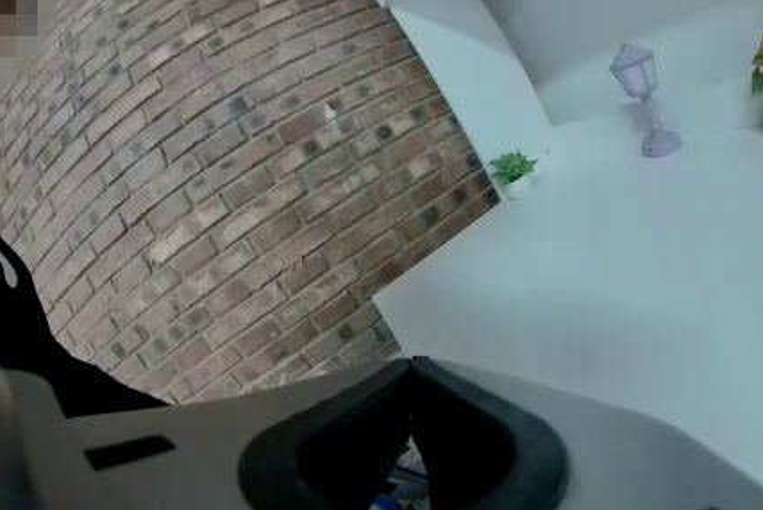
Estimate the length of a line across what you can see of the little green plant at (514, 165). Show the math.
Real size ≈ 9.2 cm
Opposite edges: (493, 173), (535, 159)
Apparent size = sqrt((535 - 493)^2 + (173 - 159)^2) = 44 px
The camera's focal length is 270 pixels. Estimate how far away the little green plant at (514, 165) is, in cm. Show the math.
Distance = focal length * real size / apparent size = 270 * 9.2 / 44 = 56.5 cm
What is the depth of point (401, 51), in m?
0.639
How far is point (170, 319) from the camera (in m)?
0.491
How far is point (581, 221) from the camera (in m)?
0.352
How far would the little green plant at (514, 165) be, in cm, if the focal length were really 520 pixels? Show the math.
Distance = focal length * real size / apparent size = 520 * 9.2 / 44 = 108.7 cm
